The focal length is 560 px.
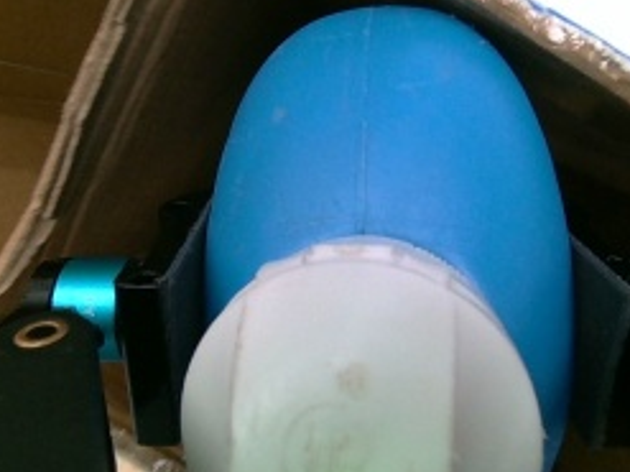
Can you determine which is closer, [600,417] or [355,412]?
[355,412]

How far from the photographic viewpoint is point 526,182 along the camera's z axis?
8.2 cm

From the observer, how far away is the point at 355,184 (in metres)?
0.076

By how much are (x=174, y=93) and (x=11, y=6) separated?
0.402ft

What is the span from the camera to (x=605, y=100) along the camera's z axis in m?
0.086

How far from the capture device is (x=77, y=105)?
0.089 m

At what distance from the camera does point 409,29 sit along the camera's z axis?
8.6 cm

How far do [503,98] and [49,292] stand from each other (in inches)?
2.88

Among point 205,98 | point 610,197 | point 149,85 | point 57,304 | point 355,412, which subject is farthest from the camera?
point 610,197

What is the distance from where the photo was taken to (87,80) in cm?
8.8

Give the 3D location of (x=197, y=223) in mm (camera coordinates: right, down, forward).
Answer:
(-20, -2, 93)

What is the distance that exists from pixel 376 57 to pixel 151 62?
0.044 m

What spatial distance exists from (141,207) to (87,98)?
0.046 metres

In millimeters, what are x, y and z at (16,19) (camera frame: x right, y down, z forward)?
(-109, -80, 200)

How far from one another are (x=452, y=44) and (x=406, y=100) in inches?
0.55

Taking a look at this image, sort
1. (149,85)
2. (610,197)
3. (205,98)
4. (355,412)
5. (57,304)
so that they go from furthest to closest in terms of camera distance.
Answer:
1. (610,197)
2. (205,98)
3. (149,85)
4. (57,304)
5. (355,412)

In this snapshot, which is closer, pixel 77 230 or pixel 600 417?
pixel 600 417

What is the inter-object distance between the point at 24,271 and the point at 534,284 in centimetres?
8.0

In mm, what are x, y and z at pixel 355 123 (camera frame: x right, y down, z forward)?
(6, -16, 80)

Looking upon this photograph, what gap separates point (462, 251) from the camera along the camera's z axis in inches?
2.92

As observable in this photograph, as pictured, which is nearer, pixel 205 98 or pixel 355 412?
pixel 355 412

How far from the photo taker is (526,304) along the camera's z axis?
77 millimetres

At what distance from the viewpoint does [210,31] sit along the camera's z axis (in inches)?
4.67
